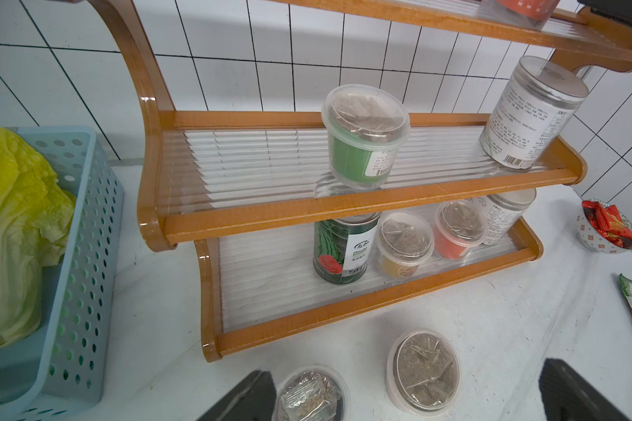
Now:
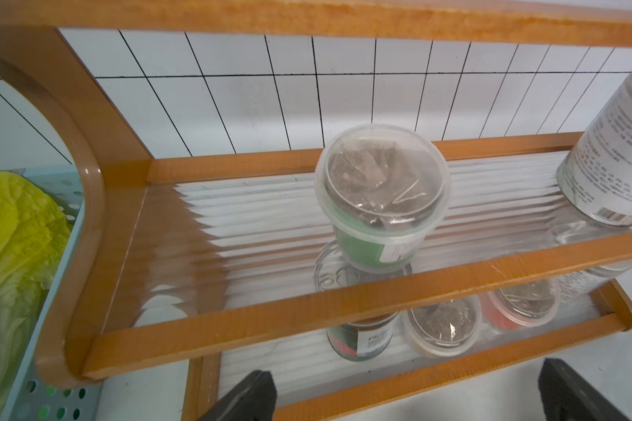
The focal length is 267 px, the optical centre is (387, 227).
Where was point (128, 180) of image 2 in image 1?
[165, 120]
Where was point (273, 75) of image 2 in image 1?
[255, 61]
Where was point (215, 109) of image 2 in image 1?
[200, 88]
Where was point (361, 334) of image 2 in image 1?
[350, 239]
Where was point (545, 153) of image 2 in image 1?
[471, 126]
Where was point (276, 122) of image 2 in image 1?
[254, 104]
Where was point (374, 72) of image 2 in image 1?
[340, 65]
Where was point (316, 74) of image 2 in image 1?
[291, 63]
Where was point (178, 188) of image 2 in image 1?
[201, 132]
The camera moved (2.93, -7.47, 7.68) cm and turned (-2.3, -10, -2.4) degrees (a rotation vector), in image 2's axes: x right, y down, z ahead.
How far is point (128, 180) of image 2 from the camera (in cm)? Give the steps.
Same point in image 1: (165, 120)
Lens distortion: small, but non-square pixels can throw off triangulation
Estimated depth ≈ 18.1 cm
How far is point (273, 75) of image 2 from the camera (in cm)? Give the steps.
Same point in image 1: (255, 61)
Lens distortion: small, but non-square pixels can throw off triangulation
Estimated depth ≈ 32.4 cm
